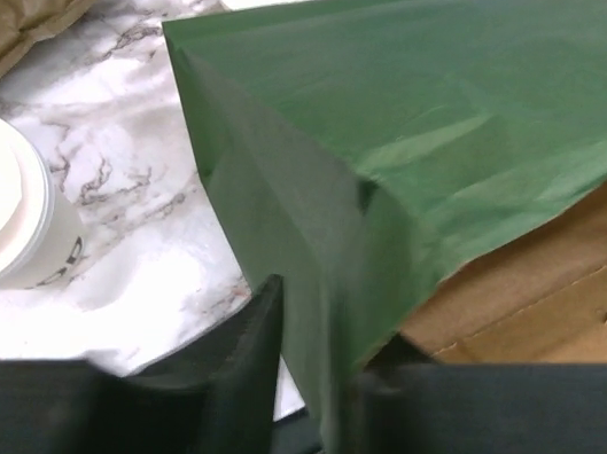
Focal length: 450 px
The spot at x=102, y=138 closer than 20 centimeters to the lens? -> No
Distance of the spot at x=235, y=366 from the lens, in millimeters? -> Roughly 77 millimeters
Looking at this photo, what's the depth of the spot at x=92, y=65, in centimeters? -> Roughly 34.4 centimeters
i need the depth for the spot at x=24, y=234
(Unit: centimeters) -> Roughly 20.5 centimeters
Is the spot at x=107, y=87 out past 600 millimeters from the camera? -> No
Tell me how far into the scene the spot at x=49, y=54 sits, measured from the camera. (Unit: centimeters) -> Roughly 34.1 centimeters
